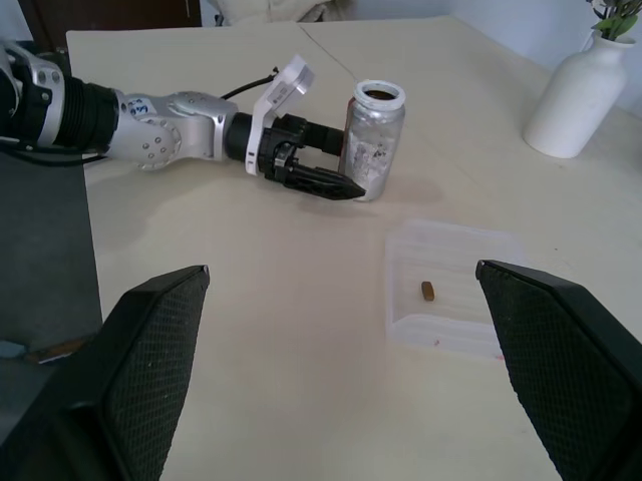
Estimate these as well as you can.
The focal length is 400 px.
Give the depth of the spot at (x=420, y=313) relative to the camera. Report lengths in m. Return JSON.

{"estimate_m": 0.304}

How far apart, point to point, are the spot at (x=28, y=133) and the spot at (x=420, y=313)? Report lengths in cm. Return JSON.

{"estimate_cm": 31.8}

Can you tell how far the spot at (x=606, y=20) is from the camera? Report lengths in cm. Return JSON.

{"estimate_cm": 40.5}

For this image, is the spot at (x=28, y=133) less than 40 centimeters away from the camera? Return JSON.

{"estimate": true}

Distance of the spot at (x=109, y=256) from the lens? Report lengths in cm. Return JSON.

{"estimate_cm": 31.4}

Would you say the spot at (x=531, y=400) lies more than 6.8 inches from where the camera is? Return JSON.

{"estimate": false}

